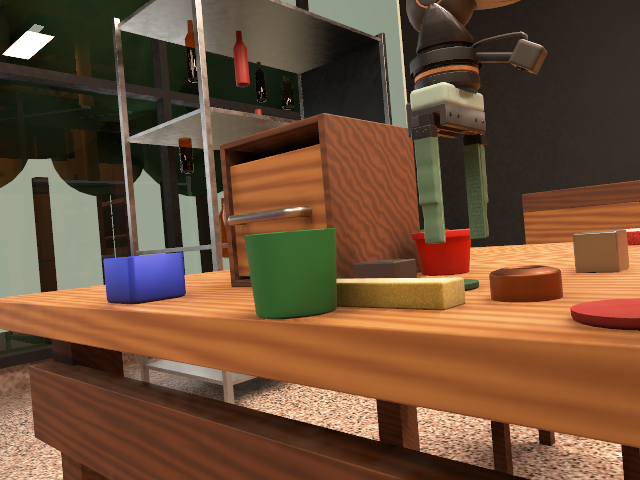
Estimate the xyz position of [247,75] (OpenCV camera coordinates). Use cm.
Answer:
(-45.7, -103.6, 329.2)

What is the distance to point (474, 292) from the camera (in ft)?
1.623

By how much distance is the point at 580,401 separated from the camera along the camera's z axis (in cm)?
26.6

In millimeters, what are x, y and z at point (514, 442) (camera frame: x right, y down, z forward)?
(750, 781, 2015)

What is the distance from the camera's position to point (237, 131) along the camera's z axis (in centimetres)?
318.0

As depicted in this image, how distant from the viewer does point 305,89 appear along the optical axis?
4.345m

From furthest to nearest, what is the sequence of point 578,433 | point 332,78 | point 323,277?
point 332,78, point 323,277, point 578,433

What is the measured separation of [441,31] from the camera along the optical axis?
1.619 ft

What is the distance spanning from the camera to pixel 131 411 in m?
0.676

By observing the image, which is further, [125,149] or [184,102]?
[184,102]

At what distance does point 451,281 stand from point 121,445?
0.530m

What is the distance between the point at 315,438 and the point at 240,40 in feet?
10.513

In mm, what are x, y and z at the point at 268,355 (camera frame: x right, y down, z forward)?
(-42, 95, 430)

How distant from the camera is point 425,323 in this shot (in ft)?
1.152

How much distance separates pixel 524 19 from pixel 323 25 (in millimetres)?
3750

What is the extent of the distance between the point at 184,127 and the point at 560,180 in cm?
458.1

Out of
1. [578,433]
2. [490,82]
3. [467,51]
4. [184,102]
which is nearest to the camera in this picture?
[578,433]

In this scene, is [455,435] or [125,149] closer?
[455,435]

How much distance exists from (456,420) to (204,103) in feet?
6.289

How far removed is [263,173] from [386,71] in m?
3.295

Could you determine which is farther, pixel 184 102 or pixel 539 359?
pixel 184 102

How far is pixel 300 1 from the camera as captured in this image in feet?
18.577

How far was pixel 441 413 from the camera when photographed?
239.9 centimetres
